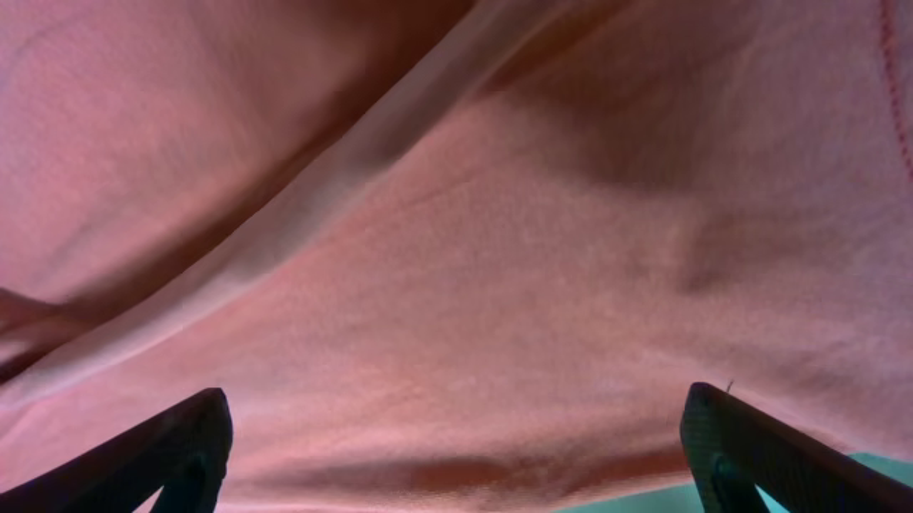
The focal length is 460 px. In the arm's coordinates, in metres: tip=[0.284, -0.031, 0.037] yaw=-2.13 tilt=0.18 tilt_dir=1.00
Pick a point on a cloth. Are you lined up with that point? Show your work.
Cloth: at (594, 240)
Where the gripper would land: (482, 302)
Offset right in the image: about 0.029 m
Offset up in the image: about 0.023 m
Image right, in the arm's axes = (cos(yaw), sin(yaw)) = (cos(-2.13), sin(-2.13)) = (-0.531, -0.848)
Image up, in the arm's axes = (-sin(yaw), cos(yaw)) = (0.848, -0.531)
Move = offset right * image right + offset up * image up = 0.029 * (-0.531, -0.848) + 0.023 * (0.848, -0.531) = (0.004, -0.037) m
Goal = tip + move = (0.284, -0.031) + (0.004, -0.037) = (0.288, -0.068) m
Distance to move = sqrt(0.004^2 + (-0.037)^2) = 0.037 m
Lined up (within 0.02 m)? 0.037 >= 0.02, so no
